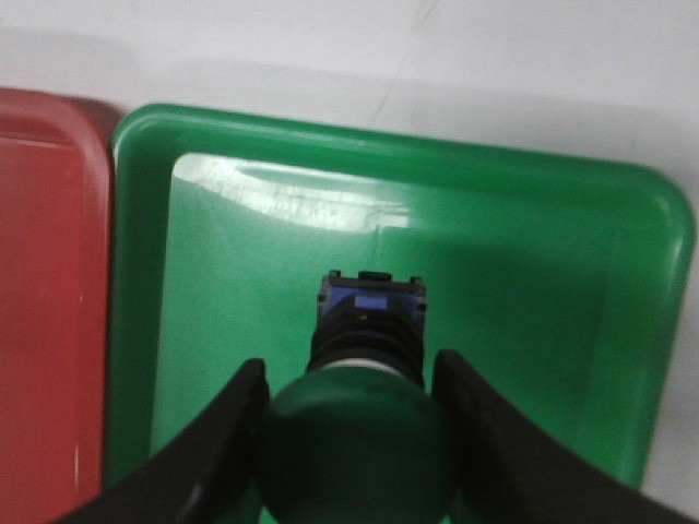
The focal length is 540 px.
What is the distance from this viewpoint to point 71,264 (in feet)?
0.936

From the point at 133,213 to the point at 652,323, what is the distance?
0.771 ft

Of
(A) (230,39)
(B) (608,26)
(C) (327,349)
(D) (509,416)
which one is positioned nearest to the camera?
(D) (509,416)

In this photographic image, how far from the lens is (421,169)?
0.762ft

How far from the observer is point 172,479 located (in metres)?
0.071

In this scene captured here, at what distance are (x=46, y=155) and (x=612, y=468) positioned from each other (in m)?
0.310

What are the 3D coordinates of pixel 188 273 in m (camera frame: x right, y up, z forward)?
(-0.081, -0.012, 0.276)

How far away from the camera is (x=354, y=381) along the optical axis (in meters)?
0.091

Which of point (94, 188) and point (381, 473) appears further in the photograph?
point (94, 188)

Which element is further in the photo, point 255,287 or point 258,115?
point 255,287

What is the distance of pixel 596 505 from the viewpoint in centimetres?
6.2

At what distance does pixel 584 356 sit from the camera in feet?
0.835

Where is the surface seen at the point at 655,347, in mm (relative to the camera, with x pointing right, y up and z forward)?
(129, -41, 226)

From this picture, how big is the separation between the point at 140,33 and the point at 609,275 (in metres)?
0.251

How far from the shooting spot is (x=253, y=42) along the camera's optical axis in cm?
25.5

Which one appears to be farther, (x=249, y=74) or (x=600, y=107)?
(x=249, y=74)

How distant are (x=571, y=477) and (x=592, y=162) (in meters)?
0.178

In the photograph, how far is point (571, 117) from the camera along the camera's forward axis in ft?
0.782

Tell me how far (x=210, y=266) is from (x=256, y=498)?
0.617ft

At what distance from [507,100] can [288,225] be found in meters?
0.117

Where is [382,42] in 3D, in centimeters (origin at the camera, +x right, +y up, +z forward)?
(1.7, 9.5, 24.7)

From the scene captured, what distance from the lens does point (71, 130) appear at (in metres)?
0.244

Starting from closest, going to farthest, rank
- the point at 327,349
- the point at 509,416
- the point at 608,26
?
the point at 509,416 < the point at 327,349 < the point at 608,26
